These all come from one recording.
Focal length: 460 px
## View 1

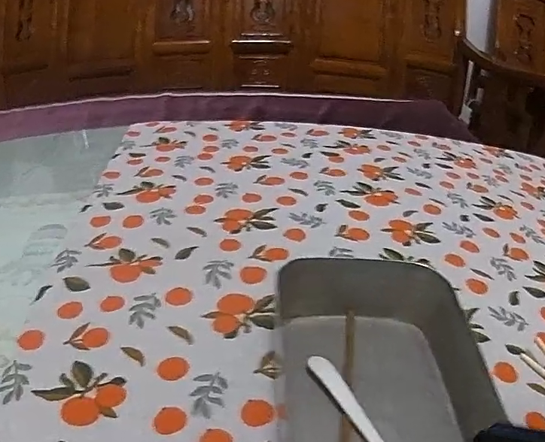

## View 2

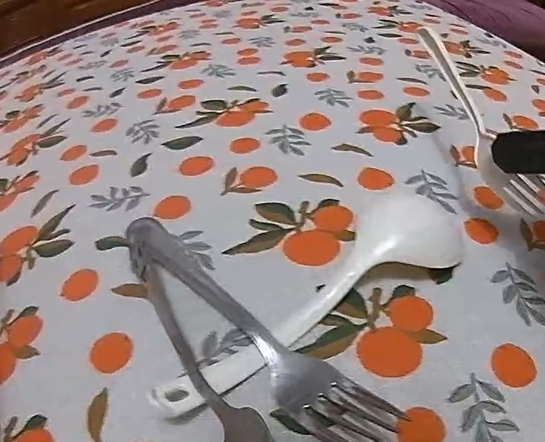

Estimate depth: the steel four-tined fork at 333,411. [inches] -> 6.3 inches
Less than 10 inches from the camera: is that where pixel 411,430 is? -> Yes
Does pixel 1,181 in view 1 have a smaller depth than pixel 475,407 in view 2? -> No
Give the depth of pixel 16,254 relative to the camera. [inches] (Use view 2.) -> 9.6 inches
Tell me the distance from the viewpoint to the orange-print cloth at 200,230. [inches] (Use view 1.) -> 17.2 inches
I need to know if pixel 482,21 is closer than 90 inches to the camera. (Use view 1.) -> Yes
